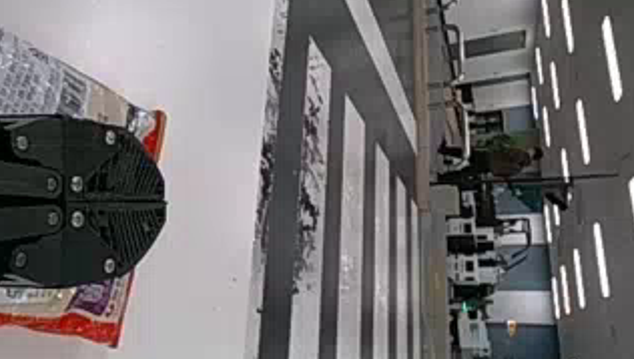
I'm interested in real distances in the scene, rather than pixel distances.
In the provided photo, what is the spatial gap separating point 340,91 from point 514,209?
1060.4cm

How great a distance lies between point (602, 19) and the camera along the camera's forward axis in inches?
258.44

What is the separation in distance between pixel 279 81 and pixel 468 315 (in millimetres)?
7574

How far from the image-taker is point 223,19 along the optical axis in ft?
1.616

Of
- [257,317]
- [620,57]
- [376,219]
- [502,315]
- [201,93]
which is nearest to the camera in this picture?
[201,93]

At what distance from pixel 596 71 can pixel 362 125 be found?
522.5cm

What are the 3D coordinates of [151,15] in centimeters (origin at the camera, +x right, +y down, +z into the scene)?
(-14.5, -14.4, 38.0)

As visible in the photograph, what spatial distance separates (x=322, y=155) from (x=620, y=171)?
5.191m

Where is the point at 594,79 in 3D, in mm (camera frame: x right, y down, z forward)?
(4431, -1599, 7174)

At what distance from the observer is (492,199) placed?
31.296 feet

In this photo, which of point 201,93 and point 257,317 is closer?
point 201,93

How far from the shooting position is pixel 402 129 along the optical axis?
572.8cm

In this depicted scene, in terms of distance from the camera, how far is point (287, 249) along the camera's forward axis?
2.297m

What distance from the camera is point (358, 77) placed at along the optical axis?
3.877 m

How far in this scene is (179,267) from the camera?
15.04 inches

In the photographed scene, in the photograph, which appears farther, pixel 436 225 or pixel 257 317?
pixel 436 225

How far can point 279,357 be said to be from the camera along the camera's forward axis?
6.931ft

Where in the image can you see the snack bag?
(19, 69)
